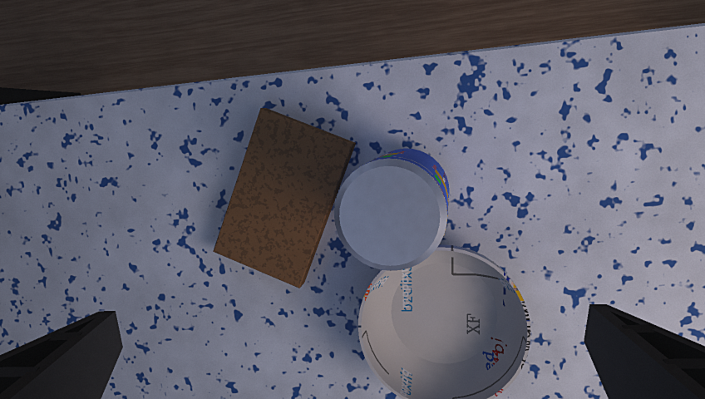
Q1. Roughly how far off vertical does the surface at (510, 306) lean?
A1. 38 degrees

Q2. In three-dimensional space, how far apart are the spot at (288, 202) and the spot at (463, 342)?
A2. 17.5 cm

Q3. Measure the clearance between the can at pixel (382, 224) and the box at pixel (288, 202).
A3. 1.7 cm

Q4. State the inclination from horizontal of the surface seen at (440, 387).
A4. 61 degrees

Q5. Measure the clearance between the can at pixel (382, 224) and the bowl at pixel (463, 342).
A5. 0.6 cm

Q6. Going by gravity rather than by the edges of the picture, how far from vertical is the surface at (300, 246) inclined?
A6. 90 degrees

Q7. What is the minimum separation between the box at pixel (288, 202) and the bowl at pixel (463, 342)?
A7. 5.4 cm

